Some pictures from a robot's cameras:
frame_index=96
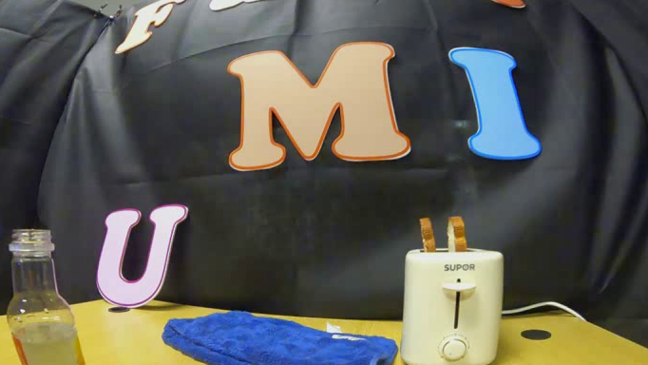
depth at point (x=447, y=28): 67 cm
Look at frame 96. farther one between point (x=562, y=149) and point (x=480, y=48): point (x=480, y=48)
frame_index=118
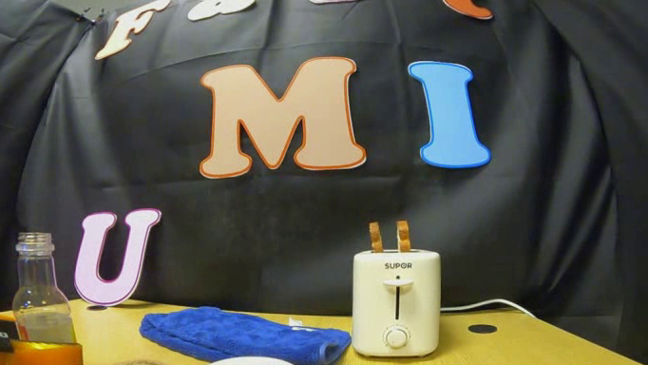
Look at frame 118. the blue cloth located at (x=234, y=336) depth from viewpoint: 40 cm
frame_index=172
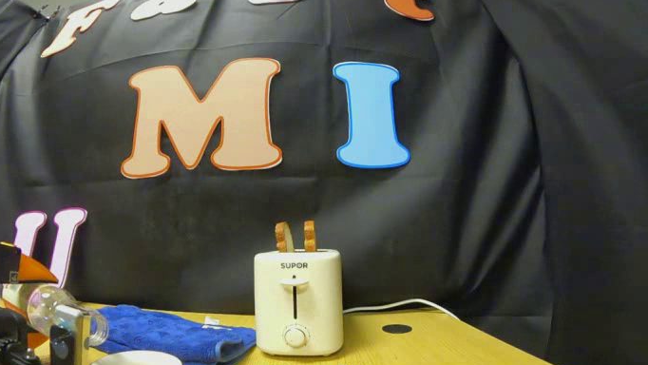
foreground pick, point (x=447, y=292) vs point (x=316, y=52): point (x=447, y=292)
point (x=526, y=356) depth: 28 cm
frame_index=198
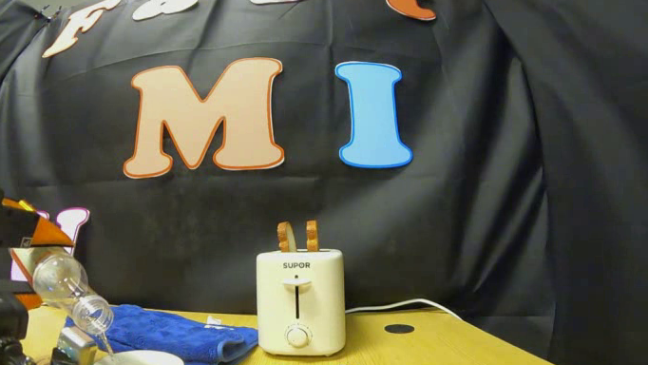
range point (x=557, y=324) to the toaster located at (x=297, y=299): 58 cm
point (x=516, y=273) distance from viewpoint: 58 cm
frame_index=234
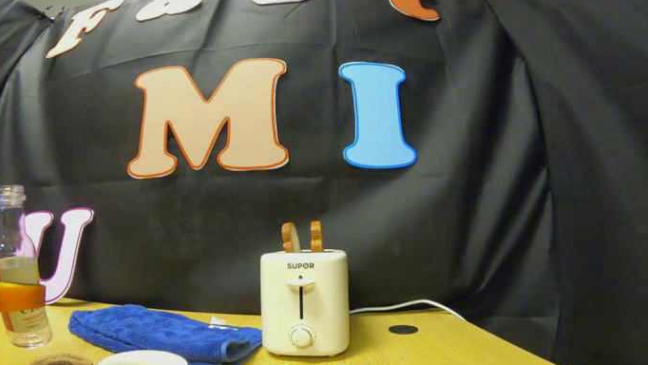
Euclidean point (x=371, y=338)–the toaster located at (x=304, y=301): 18 cm
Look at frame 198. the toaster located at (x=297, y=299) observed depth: 39 cm
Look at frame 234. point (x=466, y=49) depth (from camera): 77 cm
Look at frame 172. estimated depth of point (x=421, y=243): 65 cm
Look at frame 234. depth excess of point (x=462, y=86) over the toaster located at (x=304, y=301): 34 cm
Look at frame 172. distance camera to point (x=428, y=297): 63 cm
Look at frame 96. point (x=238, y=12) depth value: 80 cm
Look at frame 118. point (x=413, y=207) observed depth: 67 cm
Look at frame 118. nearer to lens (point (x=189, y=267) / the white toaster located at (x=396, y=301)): the white toaster located at (x=396, y=301)
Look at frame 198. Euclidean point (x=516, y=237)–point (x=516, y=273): 10 cm
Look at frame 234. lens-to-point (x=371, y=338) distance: 46 cm
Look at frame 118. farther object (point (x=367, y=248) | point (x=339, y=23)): point (x=339, y=23)
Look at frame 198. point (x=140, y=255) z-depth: 64 cm
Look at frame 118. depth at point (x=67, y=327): 18 cm
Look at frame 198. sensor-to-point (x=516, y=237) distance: 59 cm
